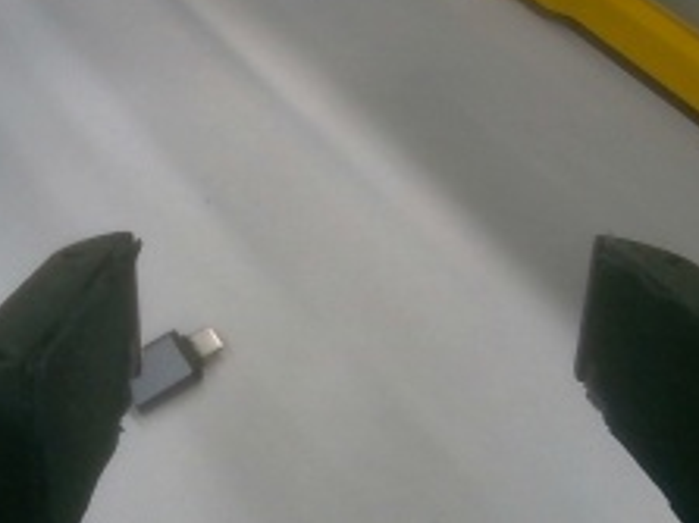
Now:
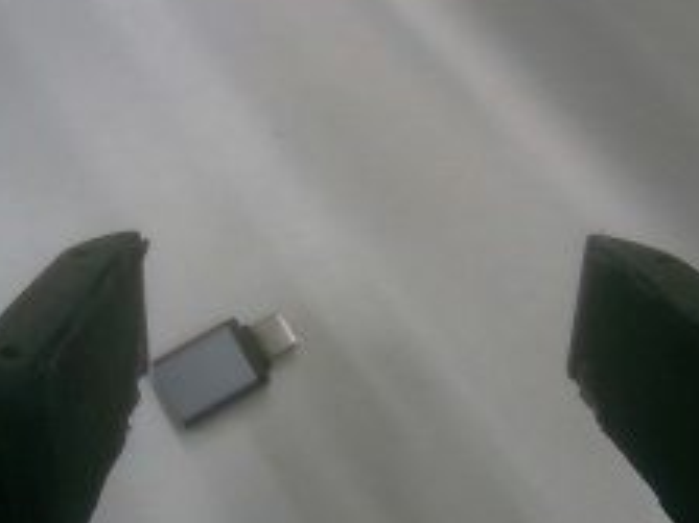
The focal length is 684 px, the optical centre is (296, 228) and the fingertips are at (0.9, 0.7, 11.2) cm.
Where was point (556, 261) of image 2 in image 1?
[441, 292]
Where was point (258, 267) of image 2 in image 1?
[194, 294]
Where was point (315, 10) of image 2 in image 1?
[233, 110]
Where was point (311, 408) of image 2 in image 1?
[241, 399]
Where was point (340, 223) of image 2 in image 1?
[257, 261]
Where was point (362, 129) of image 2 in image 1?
[273, 195]
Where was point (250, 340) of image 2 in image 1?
[187, 345]
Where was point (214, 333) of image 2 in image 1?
[160, 341]
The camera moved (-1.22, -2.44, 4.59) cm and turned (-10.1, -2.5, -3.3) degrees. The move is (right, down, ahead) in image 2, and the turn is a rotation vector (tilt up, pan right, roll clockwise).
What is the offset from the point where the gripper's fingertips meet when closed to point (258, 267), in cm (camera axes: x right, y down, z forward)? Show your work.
In image 1: (194, 294)
Lens distortion: small
Corrected for the turn = (194, 294) rotated by (10.1, 2.5, 3.3) degrees = (224, 168)
Parallax in y = 168 - 267 = -99 px
Pixels from centre = 168 - 228 = -60 px
Depth = (focal length * move down - pixels from centre * move ahead) / parallax = (684 * (-2.44) - (-60) * 4.59) / (-99) = (-1668.96 - (-275.4)) / (-99) = -1393.56 / (-99) = 14.1 cm
Right of the camera = (x - centre x) * depth / focal length = (258 - 296) * 14.1 / 684 = -0.8 cm
Down from the camera = (y - centre y) * depth / focal length = (267 - 228) * 14.1 / 684 = 0.8 cm
From the fingertips = (right, down, depth) - fingertips = (-0.8, 0.8, 14.1) - (0.9, 0.7, 11.2) = (-1.7, 0.1, 2.9) cm
Between the fingers? no
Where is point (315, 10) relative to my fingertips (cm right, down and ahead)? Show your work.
In image 1: (233, 110)
Lens distortion: small
Corrected for the turn = (233, 110) rotated by (10.1, 2.5, 3.3) degrees = (272, -22)
Parallax in x = 272 - 315 = -43 px
Pixels from centre = 272 - 296 = -24 px
Depth = (focal length * move right - pixels from centre * move ahead) / parallax = (684 * (-1.22) - (-24) * 4.59) / (-43) = (-834.48 - (-110.16)) / (-43) = -724.32 / (-43) = 16.8 cm
Right of the camera = (x - centre x) * depth / focal length = (315 - 296) * 16.8 / 684 = 0.5 cm
Down from the camera = (y - centre y) * depth / focal length = (10 - 228) * 16.8 / 684 = -5.4 cm
From the fingertips = (right, down, depth) - fingertips = (0.5, -5.4, 16.8) - (0.9, 0.7, 11.2) = (-0.4, -6.1, 5.6) cm
Between the fingers? no
